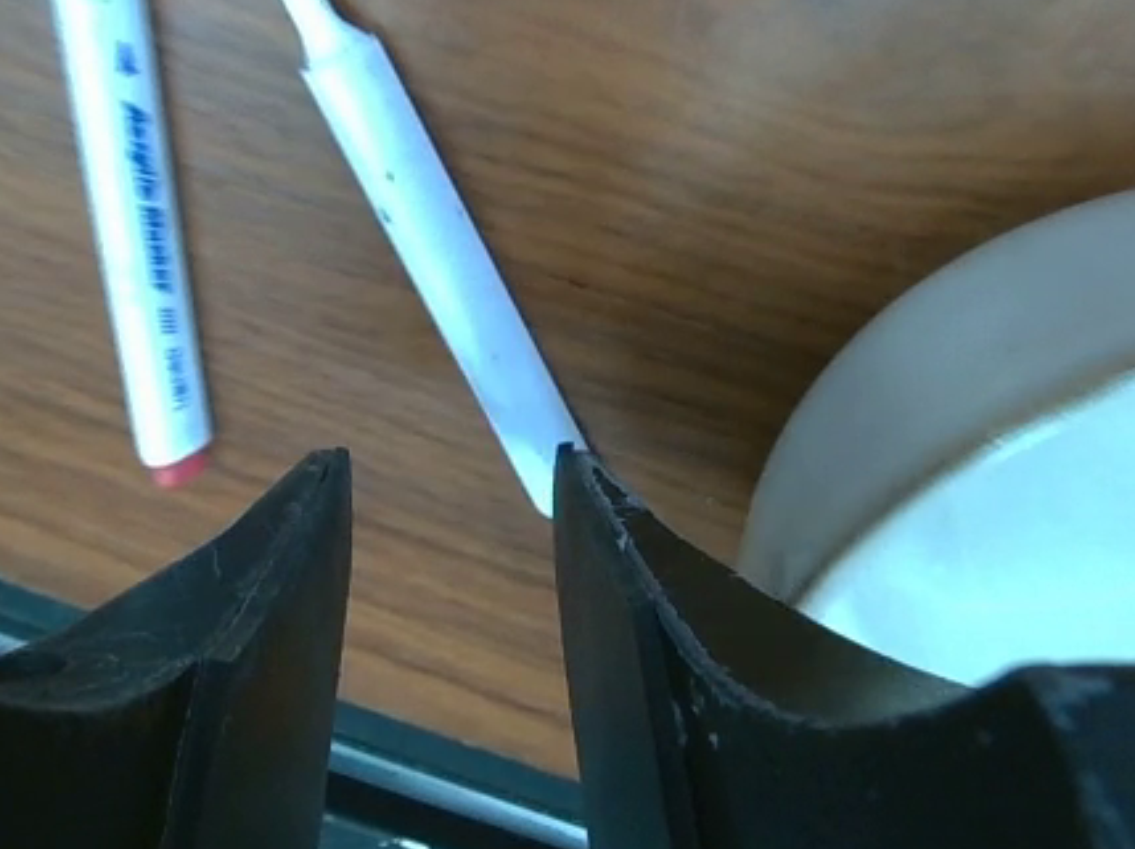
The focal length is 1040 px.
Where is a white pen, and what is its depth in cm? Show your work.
Pixel: (350, 78)
Endpoints: (384, 232), (457, 194)
Apparent size = sqrt((457 - 384)^2 + (232 - 194)^2) = 82 px
True size ≈ 1.3 cm
Depth = focal length * true size / apparent size = 1040 * 1.3 / 82 = 16.5 cm
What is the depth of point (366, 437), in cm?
19.5
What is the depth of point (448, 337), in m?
0.18
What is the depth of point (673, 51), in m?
0.15
